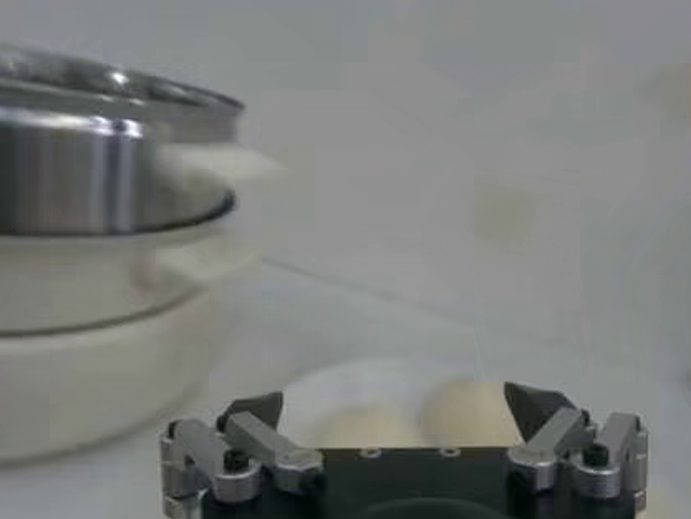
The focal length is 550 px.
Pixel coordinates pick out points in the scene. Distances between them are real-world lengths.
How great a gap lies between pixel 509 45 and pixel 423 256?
0.849ft

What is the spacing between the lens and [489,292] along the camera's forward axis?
26.26 inches

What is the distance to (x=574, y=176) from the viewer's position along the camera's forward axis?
24.09 inches

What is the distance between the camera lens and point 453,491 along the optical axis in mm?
141

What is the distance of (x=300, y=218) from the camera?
0.704 metres

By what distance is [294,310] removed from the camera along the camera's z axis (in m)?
0.610

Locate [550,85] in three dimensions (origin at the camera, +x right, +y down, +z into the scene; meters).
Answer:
(0.227, -0.192, 0.595)

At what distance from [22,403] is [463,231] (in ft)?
1.596

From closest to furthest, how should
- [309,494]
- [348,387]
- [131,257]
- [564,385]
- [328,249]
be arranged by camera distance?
[309,494] → [131,257] → [348,387] → [564,385] → [328,249]

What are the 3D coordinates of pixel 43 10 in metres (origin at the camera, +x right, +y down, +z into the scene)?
(-0.404, -0.333, 0.754)

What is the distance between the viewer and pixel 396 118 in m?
0.652

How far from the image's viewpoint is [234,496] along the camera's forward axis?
0.140 m

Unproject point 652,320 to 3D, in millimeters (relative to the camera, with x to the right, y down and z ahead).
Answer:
(366, 73, 631)

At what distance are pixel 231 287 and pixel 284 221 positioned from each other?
12.1 cm

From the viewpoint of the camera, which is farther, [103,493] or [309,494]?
[103,493]

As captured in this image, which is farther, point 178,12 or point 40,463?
point 178,12

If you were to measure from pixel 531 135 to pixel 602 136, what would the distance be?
7.7cm

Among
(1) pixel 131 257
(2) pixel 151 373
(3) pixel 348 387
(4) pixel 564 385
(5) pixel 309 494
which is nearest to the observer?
(5) pixel 309 494

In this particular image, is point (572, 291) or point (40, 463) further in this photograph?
point (572, 291)

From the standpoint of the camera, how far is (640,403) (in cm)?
56.6

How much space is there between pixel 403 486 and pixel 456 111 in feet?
1.797

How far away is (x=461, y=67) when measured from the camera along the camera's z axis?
61.8 cm

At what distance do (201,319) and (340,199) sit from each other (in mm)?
317
